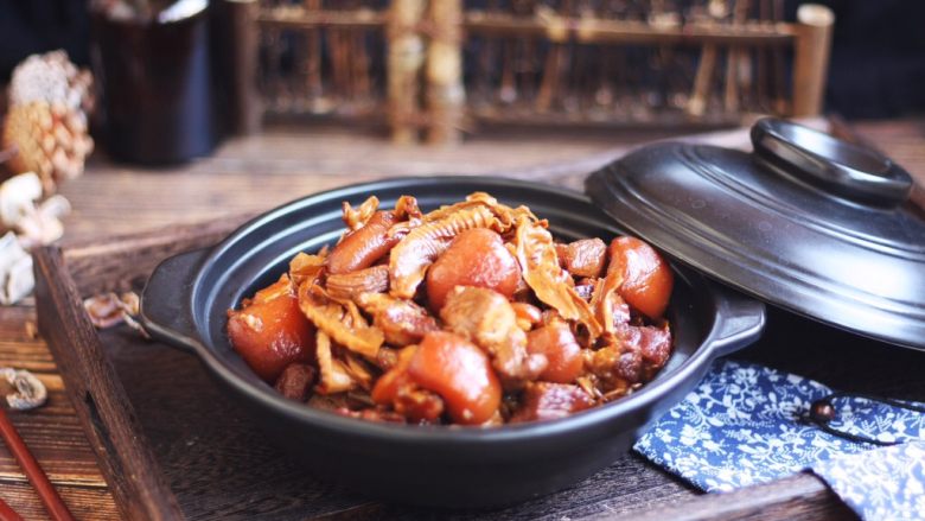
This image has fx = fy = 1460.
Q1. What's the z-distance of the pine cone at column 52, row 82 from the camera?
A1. ~89.8 centimeters

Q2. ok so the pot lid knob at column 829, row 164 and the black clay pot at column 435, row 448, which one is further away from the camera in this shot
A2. the pot lid knob

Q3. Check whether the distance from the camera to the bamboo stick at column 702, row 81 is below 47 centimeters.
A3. no

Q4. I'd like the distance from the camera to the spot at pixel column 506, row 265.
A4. ~60.2 centimeters

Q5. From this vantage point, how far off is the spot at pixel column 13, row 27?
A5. ~113.7 centimeters

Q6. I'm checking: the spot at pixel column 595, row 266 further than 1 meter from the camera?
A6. no

